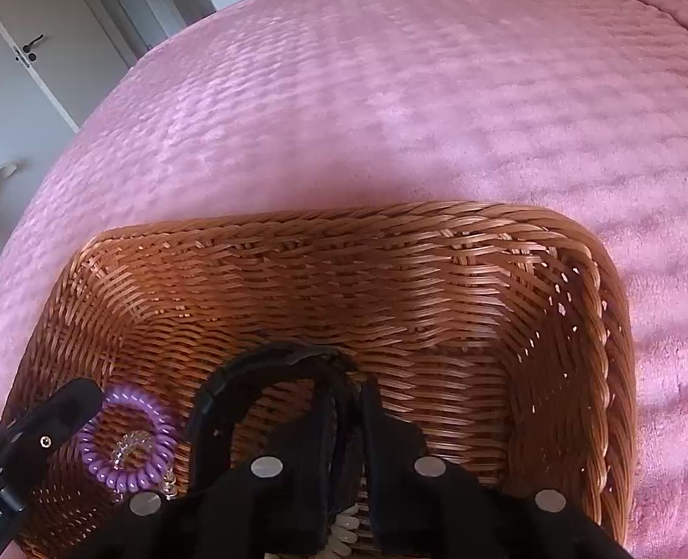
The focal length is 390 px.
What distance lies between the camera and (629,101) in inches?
8.87

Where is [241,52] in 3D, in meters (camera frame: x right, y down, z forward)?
(-0.159, -0.354, 0.522)

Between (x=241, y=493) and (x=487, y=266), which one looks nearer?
(x=241, y=493)

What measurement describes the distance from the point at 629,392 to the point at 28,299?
493mm

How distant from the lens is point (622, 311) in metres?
0.09

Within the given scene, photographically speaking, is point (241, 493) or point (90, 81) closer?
point (241, 493)

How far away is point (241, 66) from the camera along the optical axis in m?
0.47

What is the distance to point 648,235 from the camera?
0.537 feet

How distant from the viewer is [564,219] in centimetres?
11.5

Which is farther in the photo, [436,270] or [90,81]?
[90,81]

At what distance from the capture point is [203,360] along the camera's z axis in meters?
0.20

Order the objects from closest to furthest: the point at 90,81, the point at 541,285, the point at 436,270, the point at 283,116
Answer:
the point at 541,285 → the point at 436,270 → the point at 283,116 → the point at 90,81

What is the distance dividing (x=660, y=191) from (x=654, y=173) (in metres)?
0.02

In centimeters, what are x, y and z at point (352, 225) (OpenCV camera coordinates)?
(0.3, -2.1, 14.9)

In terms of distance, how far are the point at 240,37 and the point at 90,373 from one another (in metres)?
0.65

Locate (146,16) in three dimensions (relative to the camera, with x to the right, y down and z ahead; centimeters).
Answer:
(-181.0, -244.1, 265.3)

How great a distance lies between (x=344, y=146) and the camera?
0.28 metres

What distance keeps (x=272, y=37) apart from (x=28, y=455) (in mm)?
615

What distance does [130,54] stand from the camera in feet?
7.16

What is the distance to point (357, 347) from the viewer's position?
0.18 meters

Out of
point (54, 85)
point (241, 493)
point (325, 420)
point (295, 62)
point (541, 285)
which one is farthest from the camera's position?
point (54, 85)

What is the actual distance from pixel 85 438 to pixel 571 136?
34.9 cm

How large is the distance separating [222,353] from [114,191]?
299 mm
